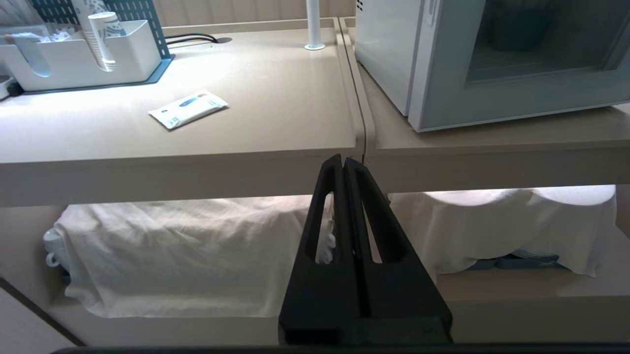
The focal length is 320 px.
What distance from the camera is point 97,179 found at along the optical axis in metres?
0.531

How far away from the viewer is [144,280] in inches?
33.94

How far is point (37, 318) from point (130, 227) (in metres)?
0.341

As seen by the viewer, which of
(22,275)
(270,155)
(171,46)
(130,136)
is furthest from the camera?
(171,46)

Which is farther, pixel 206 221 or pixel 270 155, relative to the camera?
pixel 206 221

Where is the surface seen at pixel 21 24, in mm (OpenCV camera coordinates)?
(-624, -338, 688)

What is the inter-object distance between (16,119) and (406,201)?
0.853 metres

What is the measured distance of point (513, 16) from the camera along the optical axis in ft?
1.939

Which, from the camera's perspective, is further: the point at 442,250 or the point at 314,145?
the point at 442,250

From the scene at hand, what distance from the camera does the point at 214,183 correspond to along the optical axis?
539 mm

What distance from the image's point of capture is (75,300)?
87.1 centimetres

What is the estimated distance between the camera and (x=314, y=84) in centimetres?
68.2

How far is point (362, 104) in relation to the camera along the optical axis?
21.63 inches

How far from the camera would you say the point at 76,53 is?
682 mm

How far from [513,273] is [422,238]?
0.944 ft

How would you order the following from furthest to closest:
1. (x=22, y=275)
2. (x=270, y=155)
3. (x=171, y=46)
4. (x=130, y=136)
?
(x=171, y=46)
(x=22, y=275)
(x=130, y=136)
(x=270, y=155)

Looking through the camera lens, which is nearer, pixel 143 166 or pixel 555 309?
pixel 143 166

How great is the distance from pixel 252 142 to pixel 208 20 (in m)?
0.710

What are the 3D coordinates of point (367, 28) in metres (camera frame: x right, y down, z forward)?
(0.106, -0.315, 0.656)

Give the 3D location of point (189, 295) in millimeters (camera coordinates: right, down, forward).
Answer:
(-333, 297, 853)

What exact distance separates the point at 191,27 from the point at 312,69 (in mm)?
516

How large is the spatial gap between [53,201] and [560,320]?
1.235 m

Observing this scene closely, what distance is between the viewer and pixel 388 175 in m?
0.537
